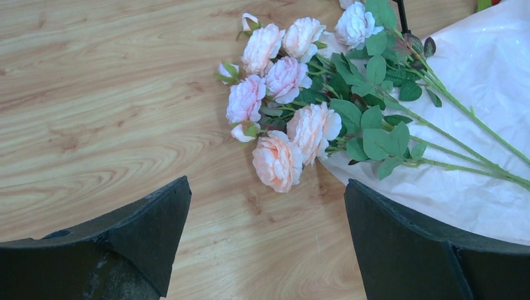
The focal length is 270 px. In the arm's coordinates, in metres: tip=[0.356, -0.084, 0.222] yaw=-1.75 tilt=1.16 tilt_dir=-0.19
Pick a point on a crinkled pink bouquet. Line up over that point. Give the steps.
Crinkled pink bouquet: at (315, 79)
Going straight down, the gripper lands at: (262, 208)
Offset right in the picture ~ 0.066 m
Offset up in the picture ~ 0.167 m
Picture right, in the arm's axes = (cos(yaw), sin(yaw)) = (cos(-1.75), sin(-1.75)) = (-0.178, -0.984)
Picture up, in the arm's axes = (-sin(yaw), cos(yaw)) = (0.984, -0.178)
Move = offset right * picture right + offset up * picture up = 0.066 * (-0.178, -0.984) + 0.167 * (0.984, -0.178) = (0.153, -0.095) m
Goal = tip + move = (0.356, -0.084) + (0.153, -0.095) = (0.509, -0.179) m
Distance to move = sqrt(0.153**2 + (-0.095)**2) = 0.180 m
Lined up before the move (within 0.02 m)? 0.180 >= 0.02, so no
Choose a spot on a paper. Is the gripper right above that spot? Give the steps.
Paper: at (479, 62)
Going straight down, the gripper lands at: (262, 208)
Offset right in the picture ~ 0.323 m
Offset up in the picture ~ 0.218 m
Picture right, in the arm's axes = (cos(yaw), sin(yaw)) = (cos(-1.75), sin(-1.75)) = (-0.178, -0.984)
Picture up, in the arm's axes = (-sin(yaw), cos(yaw)) = (0.984, -0.178)
Move = offset right * picture right + offset up * picture up = 0.323 * (-0.178, -0.984) + 0.218 * (0.984, -0.178) = (0.157, -0.357) m
Goal = tip + move = (0.356, -0.084) + (0.157, -0.357) = (0.513, -0.441) m
Distance to move = sqrt(0.157**2 + (-0.357)**2) = 0.390 m
Lined up (within 0.02 m)? 0.390 >= 0.02, so no
